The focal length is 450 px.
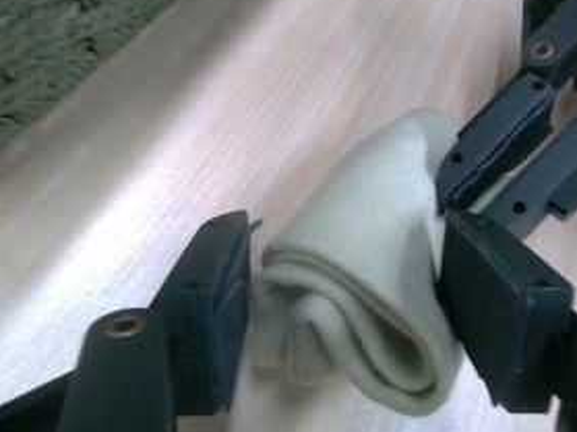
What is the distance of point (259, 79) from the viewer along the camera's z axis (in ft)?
0.49

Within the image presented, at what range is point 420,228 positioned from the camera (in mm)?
91

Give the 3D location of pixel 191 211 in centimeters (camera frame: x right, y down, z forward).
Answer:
(-2.6, -0.1, 12.0)

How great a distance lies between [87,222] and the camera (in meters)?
0.11

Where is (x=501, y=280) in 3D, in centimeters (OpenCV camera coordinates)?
(3.3, 1.0, 6.8)

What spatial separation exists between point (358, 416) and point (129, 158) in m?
0.09

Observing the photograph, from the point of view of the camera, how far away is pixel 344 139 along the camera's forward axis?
0.489 feet

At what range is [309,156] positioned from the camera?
0.14 meters

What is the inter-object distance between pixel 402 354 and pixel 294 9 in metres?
0.14

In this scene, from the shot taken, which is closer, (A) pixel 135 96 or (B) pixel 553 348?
(B) pixel 553 348

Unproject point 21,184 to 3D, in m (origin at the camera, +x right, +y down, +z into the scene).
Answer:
(-0.064, -0.007, 0.109)

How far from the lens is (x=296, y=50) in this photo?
0.532 ft

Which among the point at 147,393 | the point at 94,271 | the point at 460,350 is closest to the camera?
the point at 147,393

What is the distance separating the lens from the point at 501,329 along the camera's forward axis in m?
0.07

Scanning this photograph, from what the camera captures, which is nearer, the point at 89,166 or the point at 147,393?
the point at 147,393

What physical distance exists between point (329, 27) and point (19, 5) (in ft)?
0.37

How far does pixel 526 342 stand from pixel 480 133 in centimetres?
6.5

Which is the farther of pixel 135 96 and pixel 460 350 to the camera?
pixel 135 96

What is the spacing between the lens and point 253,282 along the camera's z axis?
9.0cm

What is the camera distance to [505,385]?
6.7cm

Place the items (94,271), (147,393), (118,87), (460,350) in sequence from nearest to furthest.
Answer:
1. (147,393)
2. (460,350)
3. (94,271)
4. (118,87)

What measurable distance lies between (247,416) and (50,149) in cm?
8.2

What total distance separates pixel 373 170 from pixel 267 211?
3.9 centimetres
